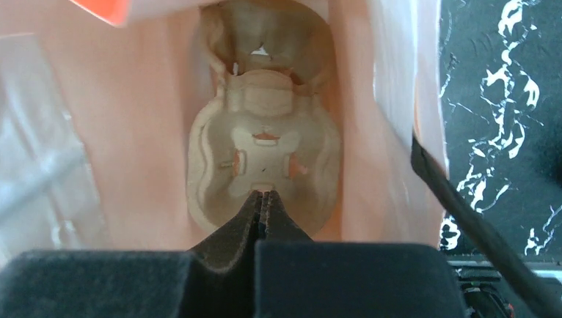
[request] Say the depth of the surface at [466, 298]. Give it in cm. Use a full sentence.
[reply] The surface at [466, 298] is at a depth of 36.7cm.
[request] Say the depth of the surface at [523, 174]. Give it in cm. Use a full sentence.
[reply] The surface at [523, 174] is at a depth of 33.0cm.
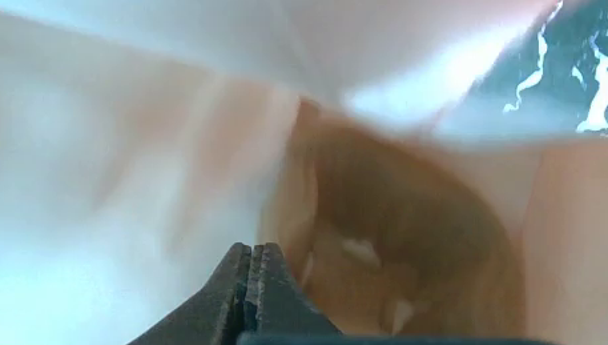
[request] Say the depth of the surface at [95, 48]. Give it in cm. Use a full sentence.
[reply] The surface at [95, 48] is at a depth of 30.1cm.
[request] Say the depth of the surface at [169, 183]. Give it in cm. Use a full sentence.
[reply] The surface at [169, 183] is at a depth of 30.1cm.
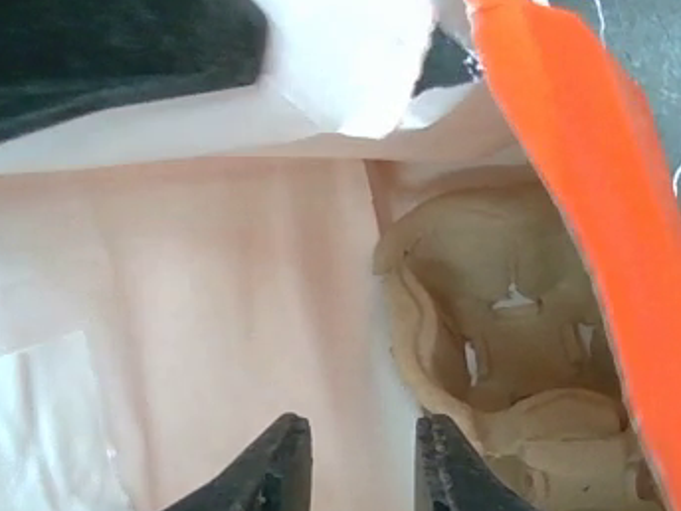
[request] Say the depth of the surface at [325, 78]. Give it in cm. Use a full sentence.
[reply] The surface at [325, 78] is at a depth of 15.4cm.
[request] Say the depth of the surface at [658, 76]. Give it in cm. Use a full sentence.
[reply] The surface at [658, 76] is at a depth of 33.5cm.
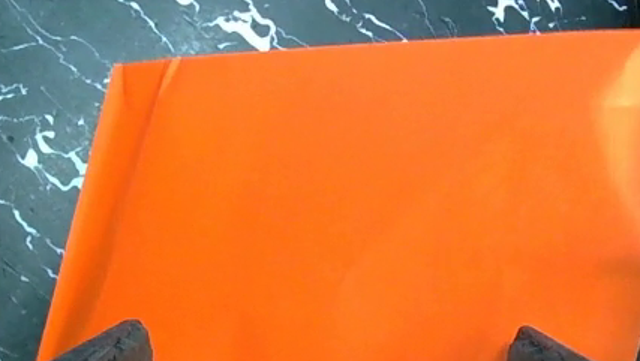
[request] Say the depth of the surface at [39, 190]. Give it in cm. Use a full sentence.
[reply] The surface at [39, 190] is at a depth of 36.3cm.
[request] Say the depth of the surface at [412, 132]. Give it in cm. Use a full sentence.
[reply] The surface at [412, 132] is at a depth of 19.3cm.
